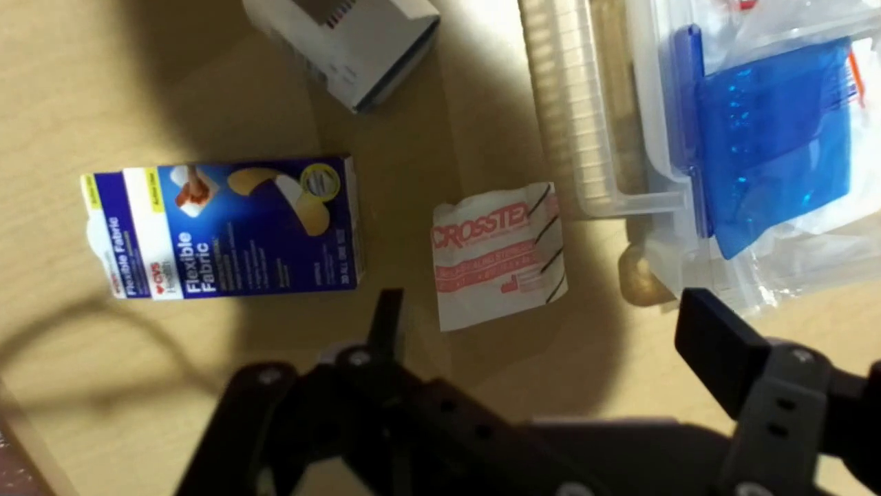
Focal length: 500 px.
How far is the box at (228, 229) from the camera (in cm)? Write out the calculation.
Real size ≈ 13.7 cm
Endpoints: (87, 237), (357, 222)
Size in the image = sqrt((357 - 87)^2 + (237 - 222)^2) = 270 px
Depth = focal length * real size / size in the image = 500 * 13.7 / 270 = 25.4 cm
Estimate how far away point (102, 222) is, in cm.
25.4
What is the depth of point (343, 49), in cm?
18.7
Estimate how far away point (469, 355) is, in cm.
31.8
